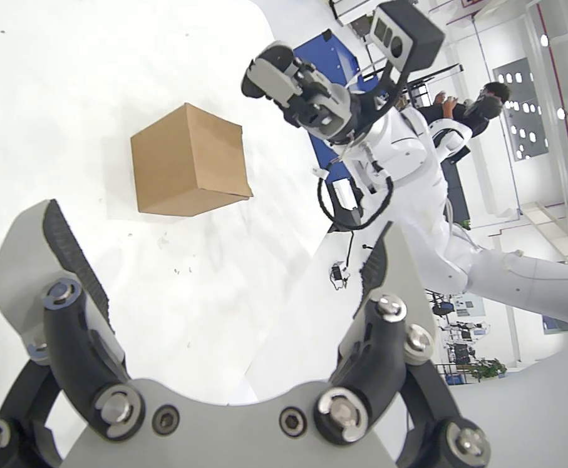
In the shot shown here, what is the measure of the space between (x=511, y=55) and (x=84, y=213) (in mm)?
7908

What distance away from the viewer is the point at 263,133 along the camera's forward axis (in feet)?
1.889

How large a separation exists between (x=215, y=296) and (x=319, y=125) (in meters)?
0.223

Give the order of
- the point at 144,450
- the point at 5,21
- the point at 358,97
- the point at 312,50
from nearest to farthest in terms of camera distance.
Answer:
the point at 144,450 < the point at 5,21 < the point at 358,97 < the point at 312,50

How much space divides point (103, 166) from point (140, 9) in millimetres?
237

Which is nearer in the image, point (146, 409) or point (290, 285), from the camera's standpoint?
point (146, 409)

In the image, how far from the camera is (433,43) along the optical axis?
25.1 centimetres

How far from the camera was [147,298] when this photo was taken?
0.862ft

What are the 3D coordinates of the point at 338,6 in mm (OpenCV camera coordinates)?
(1064, -4292, 5515)

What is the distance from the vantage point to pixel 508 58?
5.887 metres

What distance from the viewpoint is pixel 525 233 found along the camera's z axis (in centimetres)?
605.1

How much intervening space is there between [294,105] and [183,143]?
0.114 metres

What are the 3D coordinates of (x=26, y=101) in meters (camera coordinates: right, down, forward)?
(-0.196, -0.102, 0.188)

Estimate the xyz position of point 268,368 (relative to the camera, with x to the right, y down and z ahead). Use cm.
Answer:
(-9.3, 78.1, 180.2)

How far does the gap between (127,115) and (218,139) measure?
104 millimetres

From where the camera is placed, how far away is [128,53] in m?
0.292

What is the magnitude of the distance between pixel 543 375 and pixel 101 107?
1.883 feet

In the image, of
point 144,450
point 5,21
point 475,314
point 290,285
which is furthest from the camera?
point 475,314

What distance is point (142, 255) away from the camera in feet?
0.871

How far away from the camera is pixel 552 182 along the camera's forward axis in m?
5.927

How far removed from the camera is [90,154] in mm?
232

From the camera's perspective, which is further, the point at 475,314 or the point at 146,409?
the point at 475,314

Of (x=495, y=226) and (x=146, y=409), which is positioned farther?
(x=495, y=226)
